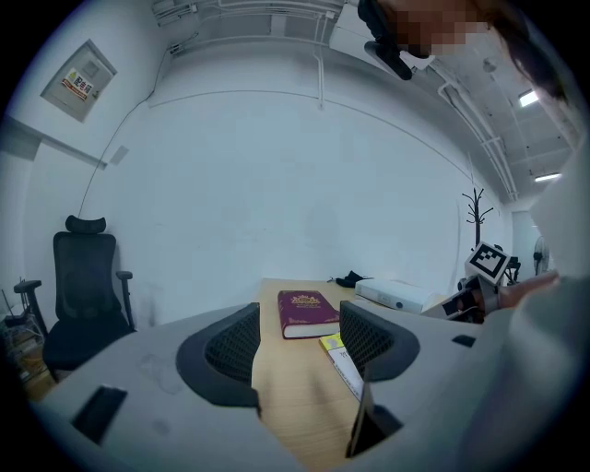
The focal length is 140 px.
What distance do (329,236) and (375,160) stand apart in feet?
2.281

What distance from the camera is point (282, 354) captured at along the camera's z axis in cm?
24.1

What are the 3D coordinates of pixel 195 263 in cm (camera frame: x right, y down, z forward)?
(-61.1, 17.0, 72.3)

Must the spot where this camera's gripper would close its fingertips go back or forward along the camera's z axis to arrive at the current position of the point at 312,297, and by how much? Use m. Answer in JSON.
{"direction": "forward", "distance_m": 0.357}

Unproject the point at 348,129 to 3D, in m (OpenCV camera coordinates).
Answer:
(0.388, -0.801, 0.873)

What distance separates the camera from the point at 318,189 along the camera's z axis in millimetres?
833

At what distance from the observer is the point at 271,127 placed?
0.789m

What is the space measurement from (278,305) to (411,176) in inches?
54.72

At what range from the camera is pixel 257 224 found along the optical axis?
780mm

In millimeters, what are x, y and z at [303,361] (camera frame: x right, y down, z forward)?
(12, 256, 223)

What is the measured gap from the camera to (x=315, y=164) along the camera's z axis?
0.831 metres

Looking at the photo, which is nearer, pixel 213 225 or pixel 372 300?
pixel 372 300

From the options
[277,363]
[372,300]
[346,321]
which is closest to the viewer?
[346,321]

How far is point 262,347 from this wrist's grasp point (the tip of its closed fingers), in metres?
0.257

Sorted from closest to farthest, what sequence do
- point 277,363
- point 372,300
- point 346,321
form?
point 346,321
point 277,363
point 372,300

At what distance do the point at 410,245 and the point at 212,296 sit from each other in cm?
147.9

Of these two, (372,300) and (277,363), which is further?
(372,300)

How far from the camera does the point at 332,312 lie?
36.6cm

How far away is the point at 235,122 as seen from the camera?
0.752 meters

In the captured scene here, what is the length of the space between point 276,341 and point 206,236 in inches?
27.95

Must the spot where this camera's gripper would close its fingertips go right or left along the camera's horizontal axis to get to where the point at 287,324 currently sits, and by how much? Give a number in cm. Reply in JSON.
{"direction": "left", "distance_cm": 3.2}

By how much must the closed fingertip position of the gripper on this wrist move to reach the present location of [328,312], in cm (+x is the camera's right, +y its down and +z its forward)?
(8.0, 16.7, 24.9)

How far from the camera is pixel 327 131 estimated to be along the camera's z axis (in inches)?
33.34

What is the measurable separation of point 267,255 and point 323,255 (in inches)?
13.02

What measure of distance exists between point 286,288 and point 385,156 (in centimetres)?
120.0

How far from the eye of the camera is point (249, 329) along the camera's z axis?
73 mm

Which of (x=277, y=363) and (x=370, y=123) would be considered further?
(x=370, y=123)
